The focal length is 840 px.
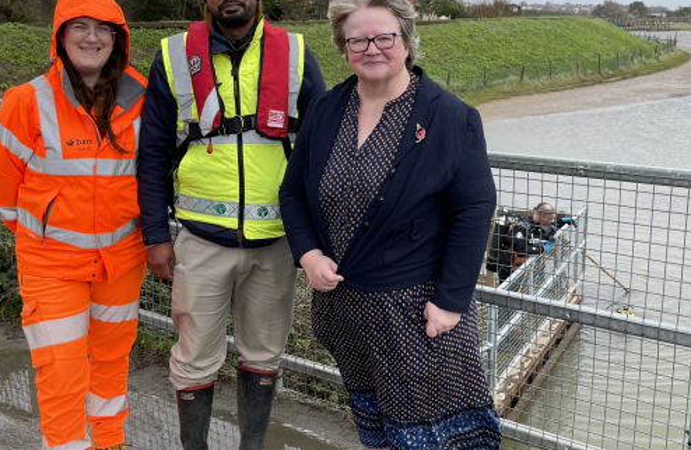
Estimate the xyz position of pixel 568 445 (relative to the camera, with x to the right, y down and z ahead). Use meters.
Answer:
(0.85, 0.84, 3.18)

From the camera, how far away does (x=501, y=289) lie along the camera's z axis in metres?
3.27

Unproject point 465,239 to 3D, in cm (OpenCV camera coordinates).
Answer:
(35, 4, 245)

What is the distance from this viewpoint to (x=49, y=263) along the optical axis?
294 centimetres

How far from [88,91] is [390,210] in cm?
121

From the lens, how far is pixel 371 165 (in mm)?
2499

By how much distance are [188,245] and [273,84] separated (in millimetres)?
637

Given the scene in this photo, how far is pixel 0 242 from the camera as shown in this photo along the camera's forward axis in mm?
5353

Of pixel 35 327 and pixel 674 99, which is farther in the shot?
pixel 674 99

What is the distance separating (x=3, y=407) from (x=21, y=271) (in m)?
1.27

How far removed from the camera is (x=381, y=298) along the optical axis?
2531 mm

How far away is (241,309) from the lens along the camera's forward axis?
3133mm

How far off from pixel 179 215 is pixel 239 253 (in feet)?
0.82

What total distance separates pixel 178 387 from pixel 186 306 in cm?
37

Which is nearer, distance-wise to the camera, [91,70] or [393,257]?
[393,257]

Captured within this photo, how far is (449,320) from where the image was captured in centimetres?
250

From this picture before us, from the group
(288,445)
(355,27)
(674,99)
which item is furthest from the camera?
(674,99)

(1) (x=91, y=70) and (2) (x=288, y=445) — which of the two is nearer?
(1) (x=91, y=70)

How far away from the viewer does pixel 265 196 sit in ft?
9.46

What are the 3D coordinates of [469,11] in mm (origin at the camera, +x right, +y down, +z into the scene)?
(7571, -13029, 51368)

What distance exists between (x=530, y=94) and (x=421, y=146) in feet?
117

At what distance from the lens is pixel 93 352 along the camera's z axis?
3.22m

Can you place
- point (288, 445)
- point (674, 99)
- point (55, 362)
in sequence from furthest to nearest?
point (674, 99) > point (288, 445) > point (55, 362)
